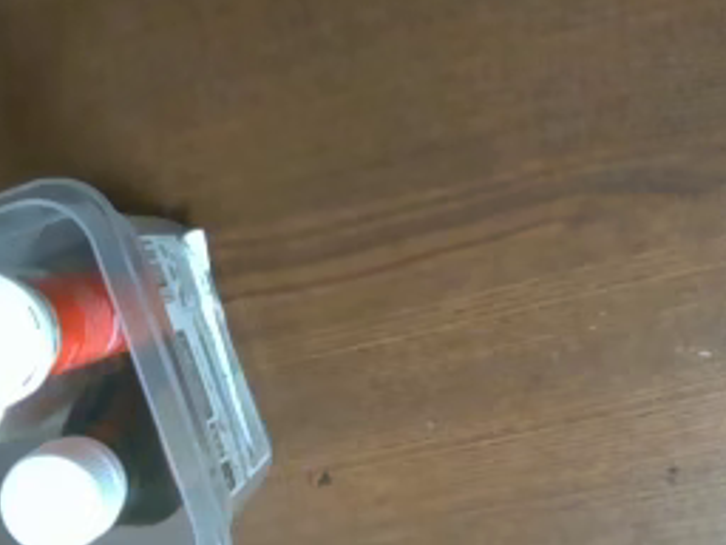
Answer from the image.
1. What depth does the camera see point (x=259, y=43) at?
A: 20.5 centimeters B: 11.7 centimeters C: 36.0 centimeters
C
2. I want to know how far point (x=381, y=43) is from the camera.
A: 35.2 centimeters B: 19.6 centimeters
A
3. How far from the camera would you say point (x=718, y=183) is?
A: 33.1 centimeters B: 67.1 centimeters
A
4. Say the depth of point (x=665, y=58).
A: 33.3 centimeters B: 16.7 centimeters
A
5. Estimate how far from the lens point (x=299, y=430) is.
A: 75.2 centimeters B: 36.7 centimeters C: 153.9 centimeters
B
